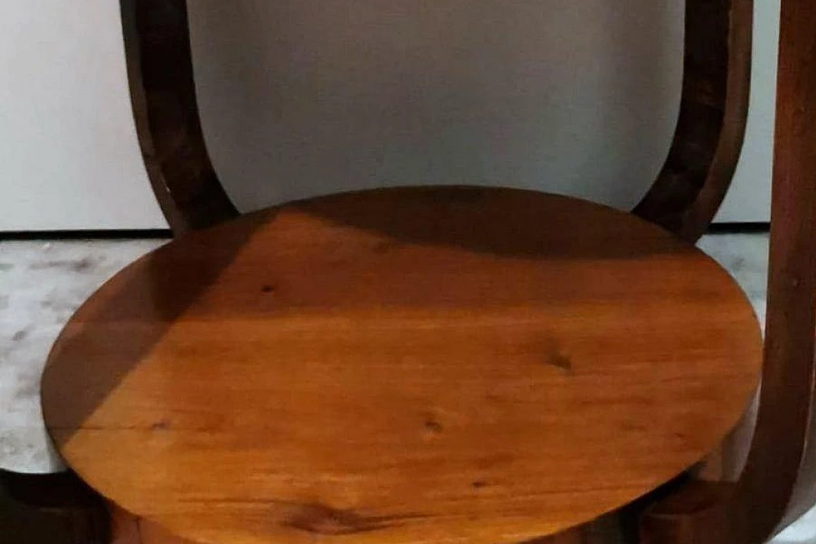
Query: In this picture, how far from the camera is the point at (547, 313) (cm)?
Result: About 112.1 centimeters.
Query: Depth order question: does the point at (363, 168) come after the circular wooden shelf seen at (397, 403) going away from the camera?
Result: Yes.
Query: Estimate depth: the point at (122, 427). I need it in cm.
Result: About 101.7 centimeters.
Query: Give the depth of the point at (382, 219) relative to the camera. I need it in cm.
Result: About 125.7 centimeters.
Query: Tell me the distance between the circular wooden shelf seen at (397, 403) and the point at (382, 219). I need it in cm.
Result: About 24.6 centimeters.
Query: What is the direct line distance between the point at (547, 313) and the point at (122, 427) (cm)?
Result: About 26.5 centimeters.
